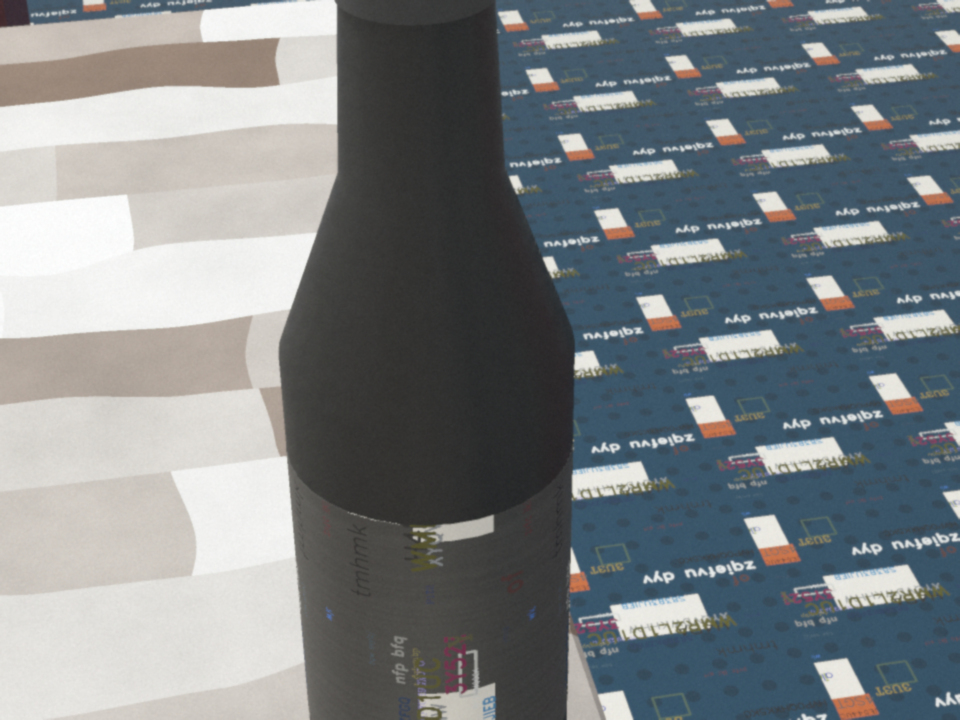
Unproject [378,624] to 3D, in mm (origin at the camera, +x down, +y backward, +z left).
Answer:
(54, -382, 21)

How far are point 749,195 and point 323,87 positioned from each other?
1.804 meters

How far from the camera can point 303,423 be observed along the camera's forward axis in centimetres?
36.6

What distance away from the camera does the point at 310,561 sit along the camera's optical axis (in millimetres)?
387

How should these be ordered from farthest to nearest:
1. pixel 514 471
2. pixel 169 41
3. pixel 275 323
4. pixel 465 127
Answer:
pixel 169 41 > pixel 275 323 > pixel 514 471 > pixel 465 127

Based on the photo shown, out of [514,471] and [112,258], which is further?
[112,258]

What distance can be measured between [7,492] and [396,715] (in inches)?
8.24

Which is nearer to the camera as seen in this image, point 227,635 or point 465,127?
point 465,127

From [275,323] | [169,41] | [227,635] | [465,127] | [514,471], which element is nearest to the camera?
[465,127]

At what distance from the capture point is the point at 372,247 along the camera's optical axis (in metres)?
0.345

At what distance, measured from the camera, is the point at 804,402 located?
7.001 ft

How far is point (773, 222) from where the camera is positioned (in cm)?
247.2

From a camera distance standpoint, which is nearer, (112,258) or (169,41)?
(112,258)

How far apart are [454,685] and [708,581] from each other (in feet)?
4.979

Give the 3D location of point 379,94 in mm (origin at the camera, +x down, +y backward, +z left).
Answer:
(-47, -330, 18)

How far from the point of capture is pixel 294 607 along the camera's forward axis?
51.6cm

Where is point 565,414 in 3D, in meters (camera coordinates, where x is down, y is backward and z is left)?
(0.011, -0.373, -0.017)

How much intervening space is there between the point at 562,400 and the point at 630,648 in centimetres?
146.3

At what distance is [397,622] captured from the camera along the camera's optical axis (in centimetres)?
38.0

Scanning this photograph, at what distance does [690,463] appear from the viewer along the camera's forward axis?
204.2 cm

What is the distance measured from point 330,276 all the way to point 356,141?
0.028 m

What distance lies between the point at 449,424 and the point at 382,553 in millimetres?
35

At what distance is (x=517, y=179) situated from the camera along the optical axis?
2576 mm
